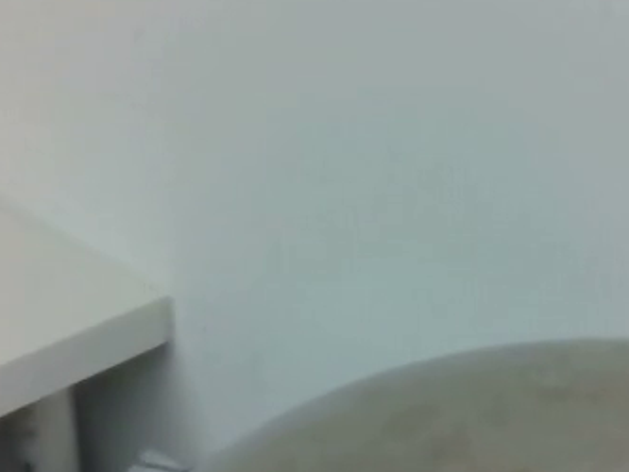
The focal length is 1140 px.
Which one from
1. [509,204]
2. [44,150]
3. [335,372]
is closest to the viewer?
[509,204]

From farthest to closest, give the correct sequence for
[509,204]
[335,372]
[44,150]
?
[44,150] > [335,372] > [509,204]

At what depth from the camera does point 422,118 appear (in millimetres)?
512

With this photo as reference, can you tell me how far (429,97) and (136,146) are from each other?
0.706 feet

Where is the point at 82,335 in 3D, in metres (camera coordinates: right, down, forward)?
(-0.131, 0.056, 0.648)

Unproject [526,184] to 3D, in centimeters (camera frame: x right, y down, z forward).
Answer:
(8.9, -2.2, 48.2)

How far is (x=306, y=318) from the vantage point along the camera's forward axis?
23.62 inches

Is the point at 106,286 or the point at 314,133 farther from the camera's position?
the point at 106,286

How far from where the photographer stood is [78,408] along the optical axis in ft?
2.58

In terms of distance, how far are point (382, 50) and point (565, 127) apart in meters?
0.10

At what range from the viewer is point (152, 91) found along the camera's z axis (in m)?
0.64

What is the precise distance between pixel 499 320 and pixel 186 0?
231 millimetres

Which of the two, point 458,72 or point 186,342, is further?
point 186,342

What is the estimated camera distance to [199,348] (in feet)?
2.21

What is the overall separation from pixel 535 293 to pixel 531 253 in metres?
0.02

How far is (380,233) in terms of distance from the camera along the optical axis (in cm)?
54.7

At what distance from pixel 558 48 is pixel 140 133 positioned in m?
0.28

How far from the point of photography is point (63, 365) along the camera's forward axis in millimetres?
647

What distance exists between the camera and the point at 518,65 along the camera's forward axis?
47.0 cm

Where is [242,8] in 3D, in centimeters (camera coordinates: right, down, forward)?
(-3.5, -11.0, 57.0)

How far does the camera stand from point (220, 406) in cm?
67.6

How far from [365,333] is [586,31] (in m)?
0.20

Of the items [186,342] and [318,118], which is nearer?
[318,118]
